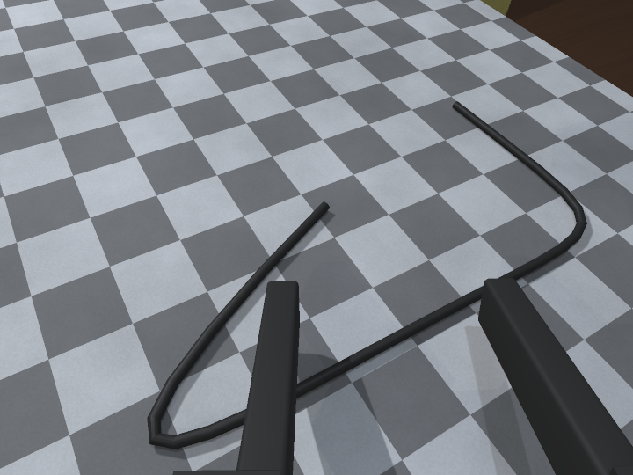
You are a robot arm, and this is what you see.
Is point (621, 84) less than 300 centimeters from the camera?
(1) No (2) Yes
(2) Yes
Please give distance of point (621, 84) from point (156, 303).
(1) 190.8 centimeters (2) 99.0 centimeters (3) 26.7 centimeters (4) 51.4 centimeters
(1) 190.8 centimeters
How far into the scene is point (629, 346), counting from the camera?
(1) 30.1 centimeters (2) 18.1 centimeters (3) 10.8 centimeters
(2) 18.1 centimeters
